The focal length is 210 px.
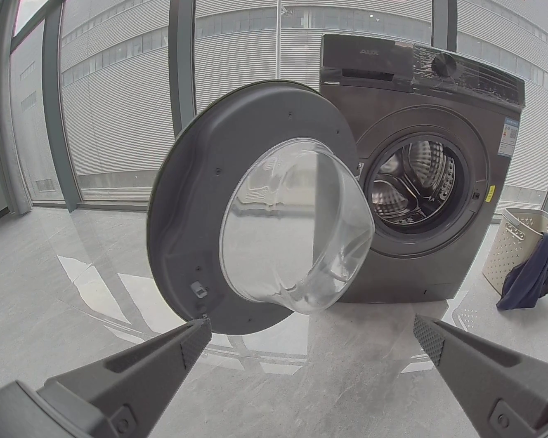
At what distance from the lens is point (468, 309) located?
609 mm

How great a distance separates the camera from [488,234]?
3.369ft

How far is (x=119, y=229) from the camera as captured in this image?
1347 mm

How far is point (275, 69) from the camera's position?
1061mm

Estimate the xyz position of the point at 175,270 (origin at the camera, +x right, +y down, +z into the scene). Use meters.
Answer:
(-0.118, 0.060, 0.243)

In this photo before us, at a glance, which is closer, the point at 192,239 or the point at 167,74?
the point at 192,239

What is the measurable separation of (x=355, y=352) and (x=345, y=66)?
2.592 ft

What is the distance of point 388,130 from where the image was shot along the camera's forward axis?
45.1cm

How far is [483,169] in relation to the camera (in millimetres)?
421

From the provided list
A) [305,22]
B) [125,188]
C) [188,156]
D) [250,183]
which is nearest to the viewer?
[188,156]

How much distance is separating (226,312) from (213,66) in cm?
134.9

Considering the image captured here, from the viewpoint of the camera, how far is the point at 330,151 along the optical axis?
36.8cm

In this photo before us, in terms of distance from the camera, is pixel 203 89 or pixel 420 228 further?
pixel 203 89

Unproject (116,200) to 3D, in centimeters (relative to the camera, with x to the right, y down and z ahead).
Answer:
(-132.0, -14.6, 159.8)

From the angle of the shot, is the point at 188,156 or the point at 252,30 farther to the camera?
the point at 252,30

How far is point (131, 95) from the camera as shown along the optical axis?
3.821 ft

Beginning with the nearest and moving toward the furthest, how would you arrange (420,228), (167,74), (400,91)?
1. (400,91)
2. (420,228)
3. (167,74)

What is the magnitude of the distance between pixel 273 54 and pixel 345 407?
5.108 feet

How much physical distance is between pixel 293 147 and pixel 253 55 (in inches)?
44.09

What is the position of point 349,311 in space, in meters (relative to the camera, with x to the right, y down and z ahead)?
(0.269, 0.346, 0.720)

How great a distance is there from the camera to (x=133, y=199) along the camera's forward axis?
61.38 inches

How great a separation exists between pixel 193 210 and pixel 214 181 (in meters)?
0.04

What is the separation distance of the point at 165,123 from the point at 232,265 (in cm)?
129.9
